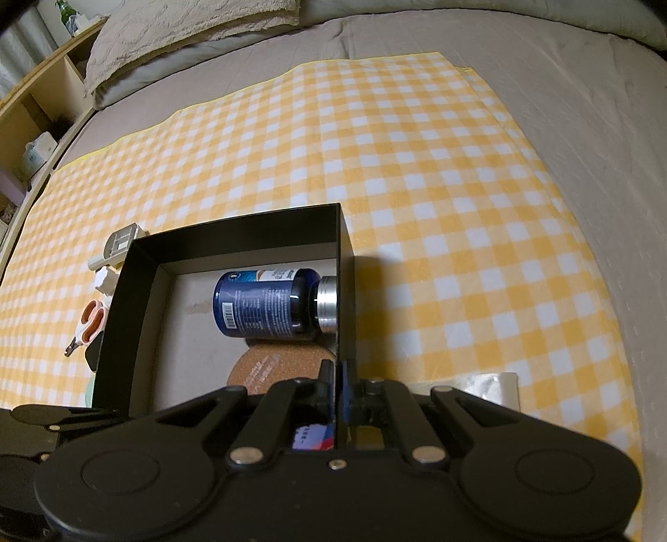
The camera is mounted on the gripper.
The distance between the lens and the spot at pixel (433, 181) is 316 mm.
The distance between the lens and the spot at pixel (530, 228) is 267 mm.
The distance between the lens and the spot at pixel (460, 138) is 347 mm.
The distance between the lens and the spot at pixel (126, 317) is 206 mm.
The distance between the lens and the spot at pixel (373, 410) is 91 mm.
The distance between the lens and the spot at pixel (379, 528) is 37 mm.
